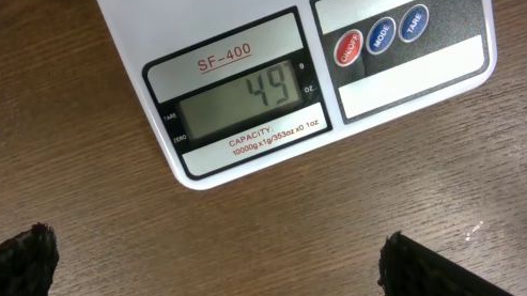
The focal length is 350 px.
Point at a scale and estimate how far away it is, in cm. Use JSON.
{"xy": [311, 74], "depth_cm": 14.9}
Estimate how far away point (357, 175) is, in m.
0.176
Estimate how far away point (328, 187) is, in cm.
17.7
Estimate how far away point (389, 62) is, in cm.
15.0
